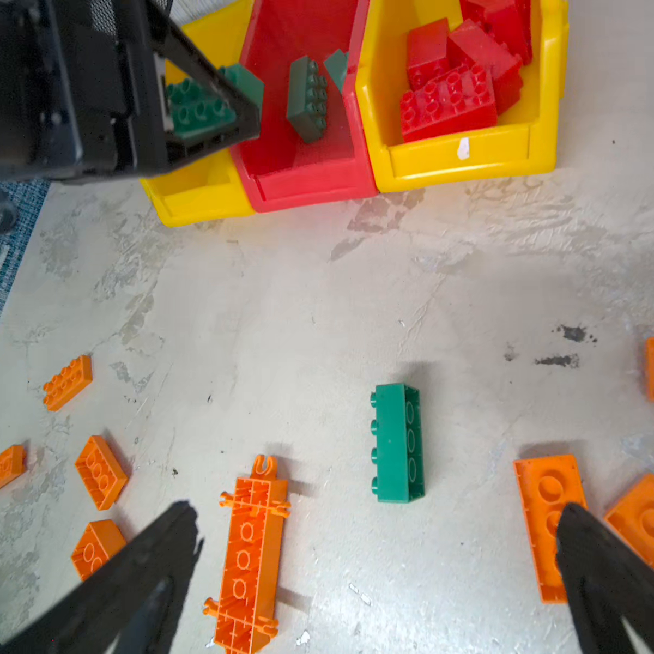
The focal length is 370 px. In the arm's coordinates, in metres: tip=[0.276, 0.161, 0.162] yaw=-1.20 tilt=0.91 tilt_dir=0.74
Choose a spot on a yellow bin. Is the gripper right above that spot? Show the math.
Yellow bin: at (511, 148)
Spot straight below the gripper: (476, 496)
Gap right in the image ≈ 0.048 m
Gap up in the image ≈ 0.190 m
Image right, in the arm's axes = (cos(yaw), sin(yaw)) = (cos(-1.20), sin(-1.20)) = (0.362, -0.932)
Image up, in the arm's axes = (-sin(yaw), cos(yaw)) = (0.932, 0.362)
Move = gap right × image right + gap up × image up = 0.048 × (0.362, -0.932) + 0.190 × (0.932, 0.362) = (0.194, 0.024) m
Target = tip + move = (0.276, 0.161) + (0.194, 0.024) = (0.470, 0.185) m
Distance to move = √(0.194² + 0.024²) = 0.195 m
Lined up (within 0.02 m)? 0.195 ≥ 0.02, so no
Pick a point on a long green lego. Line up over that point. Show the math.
Long green lego: at (399, 484)
Spot straight below the gripper: (476, 496)
Gap right in the image ≈ -0.037 m
Gap up in the image ≈ 0.007 m
Image right, in the arm's axes = (cos(yaw), sin(yaw)) = (cos(-1.20), sin(-1.20)) = (0.362, -0.932)
Image up, in the arm's axes = (-sin(yaw), cos(yaw)) = (0.932, 0.362)
Move = gap right × image right + gap up × image up = -0.037 × (0.362, -0.932) + 0.007 × (0.932, 0.362) = (-0.007, 0.037) m
Target = tip + move = (0.276, 0.161) + (-0.007, 0.037) = (0.269, 0.198) m
Distance to move = √((-0.007)² + 0.037²) = 0.038 m
Already lined up (within 0.02 m)? 0.038 ≥ 0.02, so no
